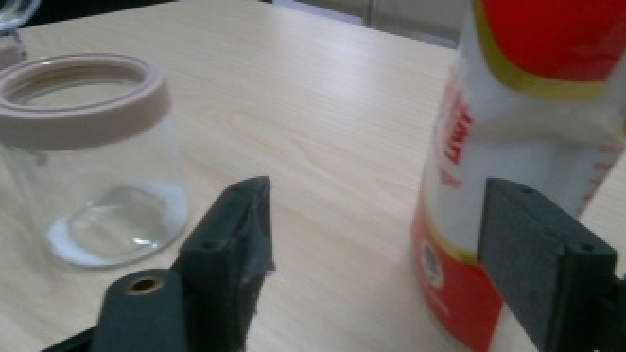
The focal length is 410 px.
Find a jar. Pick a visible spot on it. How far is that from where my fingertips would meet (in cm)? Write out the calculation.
Where the fingertips would meet: pixel (370, 201), depth: about 11.2 cm
Jar: pixel (74, 106), depth: about 17.1 cm
Ahead = object depth - fingertip depth = 17.1 - 11.2 = 5.9 cm
Right of the fingertips: about -11.9 cm
Down from the fingertips: about -3.6 cm
Total distance = sqrt(ahead^2 + right^2 + down^2) = sqrt(5.9^2 + (-11.9)^2 + (-3.6)^2) = 13.8 cm
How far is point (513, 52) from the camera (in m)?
0.12
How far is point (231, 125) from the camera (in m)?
0.36
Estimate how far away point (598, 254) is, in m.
0.07
